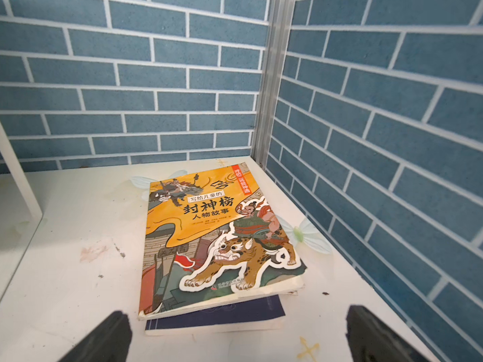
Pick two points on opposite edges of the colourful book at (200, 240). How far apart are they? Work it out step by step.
Actual size ≈ 17.6 cm
Edges: (144, 252), (280, 224)
Size in pixels = √((280 - 144)² + (252 - 224)²) = 139 px
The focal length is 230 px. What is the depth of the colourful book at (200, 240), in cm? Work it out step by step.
Distance = focal length · actual size / size in pixels = 230 · 17.6 / 139 = 29.1 cm
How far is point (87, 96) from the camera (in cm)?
40.9
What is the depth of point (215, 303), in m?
0.228
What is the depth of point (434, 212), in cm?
25.4
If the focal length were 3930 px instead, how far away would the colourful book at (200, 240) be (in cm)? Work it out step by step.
Distance = focal length · actual size / size in pixels = 3930 · 17.6 / 139 = 497.6 cm
